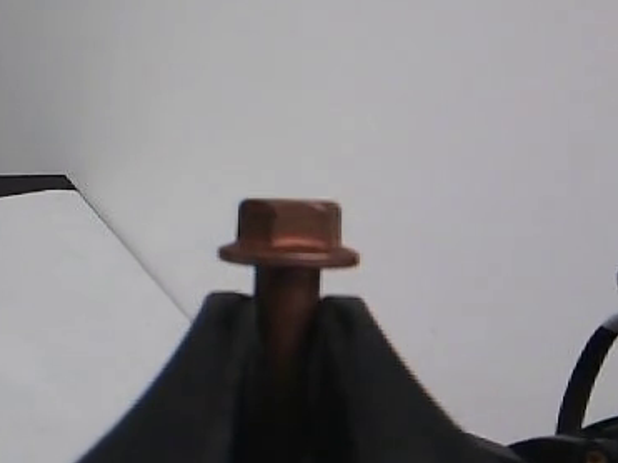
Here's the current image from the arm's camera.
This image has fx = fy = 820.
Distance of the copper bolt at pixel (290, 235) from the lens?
11.3 centimetres
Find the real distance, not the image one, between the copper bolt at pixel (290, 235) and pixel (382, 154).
64.5 centimetres
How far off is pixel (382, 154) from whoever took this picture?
75.0 centimetres
